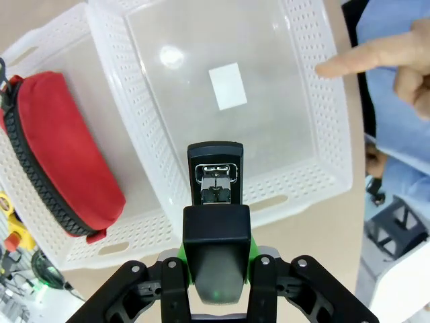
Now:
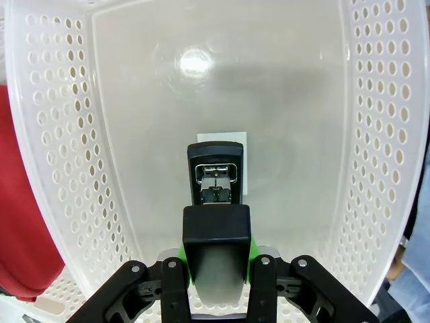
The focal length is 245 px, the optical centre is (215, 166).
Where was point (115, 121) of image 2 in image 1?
[154, 76]
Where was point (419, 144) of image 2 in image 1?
[329, 35]
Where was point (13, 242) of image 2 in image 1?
[86, 183]
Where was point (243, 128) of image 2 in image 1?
[234, 61]
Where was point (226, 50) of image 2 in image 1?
[214, 20]
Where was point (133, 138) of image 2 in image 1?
[168, 84]
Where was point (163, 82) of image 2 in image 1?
[181, 46]
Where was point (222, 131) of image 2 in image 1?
[222, 66]
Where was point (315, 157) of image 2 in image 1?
[281, 70]
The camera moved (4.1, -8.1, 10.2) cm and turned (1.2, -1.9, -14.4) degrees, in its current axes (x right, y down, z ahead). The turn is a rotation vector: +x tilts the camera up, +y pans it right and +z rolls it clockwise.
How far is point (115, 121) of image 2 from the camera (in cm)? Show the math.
Match in image 1: (154, 76)
Lens distortion: too large to triangulate
Estimated depth ~ 17.4 cm
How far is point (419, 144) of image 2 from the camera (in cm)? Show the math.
Match in image 1: (329, 35)
Lens distortion: too large to triangulate
Estimated depth ~ 9.6 cm
